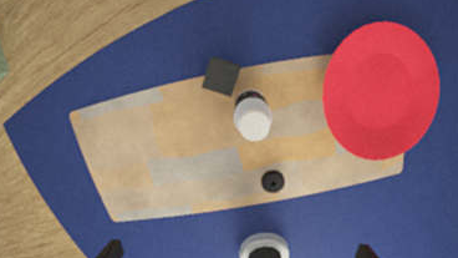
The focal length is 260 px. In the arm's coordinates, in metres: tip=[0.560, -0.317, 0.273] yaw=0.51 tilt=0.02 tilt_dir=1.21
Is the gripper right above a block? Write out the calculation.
Block: pixel (220, 76)
Going straight down, the gripper lands at: (239, 126)
Offset right in the picture ≈ -0.024 m
Offset up in the picture ≈ 0.048 m
Picture right, in the arm's axes = (cos(yaw), sin(yaw)) = (cos(0.51), sin(0.51)) = (0.873, 0.488)
Picture up, in the arm's axes = (-sin(yaw), cos(yaw)) = (-0.488, 0.873)
Move = offset right · picture right + offset up · picture up = -0.024 · (0.873, 0.488) + 0.048 · (-0.488, 0.873) = (-0.044, 0.030) m
Target = tip + move = (0.560, -0.317) + (-0.044, 0.030) = (0.516, -0.287) m
Length of the move = √((-0.044)² + 0.030²) = 0.053 m
Lined up (within 0.02 m)? 0.053 ≥ 0.02, so no
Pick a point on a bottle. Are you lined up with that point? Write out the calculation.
Bottle: pixel (252, 119)
Going straight down, the gripper lands at: (239, 126)
Offset right in the picture ≈ 0.011 m
Offset up in the picture ≈ 0.014 m
Picture right, in the arm's axes = (cos(yaw), sin(yaw)) = (cos(0.51), sin(0.51)) = (0.873, 0.488)
Picture up, in the arm's axes = (-sin(yaw), cos(yaw)) = (-0.488, 0.873)
Move = offset right · picture right + offset up · picture up = 0.011 · (0.873, 0.488) + 0.014 · (-0.488, 0.873) = (0.003, 0.018) m
Target = tip + move = (0.560, -0.317) + (0.003, 0.018) = (0.563, -0.299) m
Length of the move = √(0.003² + 0.018²) = 0.018 m
Lined up (within 0.02 m)? 0.018 < 0.02, so yes
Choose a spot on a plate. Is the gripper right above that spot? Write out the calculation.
Plate: pixel (380, 91)
Going straight down, the gripper lands at: (239, 126)
Offset right in the picture ≈ 0.209 m
Offset up in the picture ≈ 0.036 m
Picture right, in the arm's axes = (cos(yaw), sin(yaw)) = (cos(0.51), sin(0.51)) = (0.873, 0.488)
Picture up, in the arm's axes = (-sin(yaw), cos(yaw)) = (-0.488, 0.873)
Move = offset right · picture right + offset up · picture up = 0.209 · (0.873, 0.488) + 0.036 · (-0.488, 0.873) = (0.165, 0.133) m
Target = tip + move = (0.560, -0.317) + (0.165, 0.133) = (0.725, -0.184) m
Length of the move = √(0.165² + 0.133²) = 0.212 m
Lined up (within 0.02 m)? 0.212 ≥ 0.02, so no
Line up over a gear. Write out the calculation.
Gear: pixel (273, 181)
Going straight down, the gripper lands at: (239, 126)
Offset right in the picture ≈ 0.052 m
Offset up in the picture ≈ -0.108 m
Picture right, in the arm's axes = (cos(yaw), sin(yaw)) = (cos(0.51), sin(0.51)) = (0.873, 0.488)
Picture up, in the arm's axes = (-sin(yaw), cos(yaw)) = (-0.488, 0.873)
Move = offset right · picture right + offset up · picture up = 0.052 · (0.873, 0.488) + (-0.108) · (-0.488, 0.873) = (0.098, -0.069) m
Target = tip + move = (0.560, -0.317) + (0.098, -0.069) = (0.658, -0.386) m
Length of the move = √(0.098² + (-0.069)²) = 0.120 m
Lined up already (within 0.02 m)? 0.120 ≥ 0.02, so no
